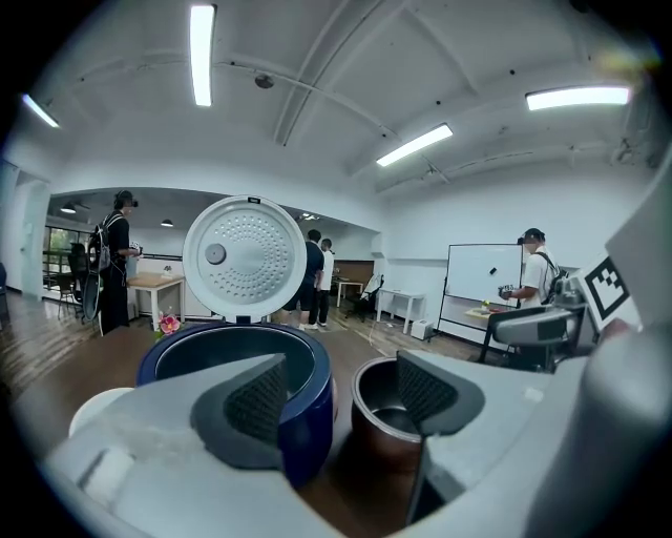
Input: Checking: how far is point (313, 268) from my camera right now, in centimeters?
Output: 216.6cm
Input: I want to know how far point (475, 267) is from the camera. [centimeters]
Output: 208.1cm
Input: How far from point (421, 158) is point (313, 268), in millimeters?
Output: 2445mm
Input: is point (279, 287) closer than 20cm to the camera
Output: no
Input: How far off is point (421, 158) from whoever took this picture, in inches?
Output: 80.3in
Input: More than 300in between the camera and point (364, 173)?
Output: no
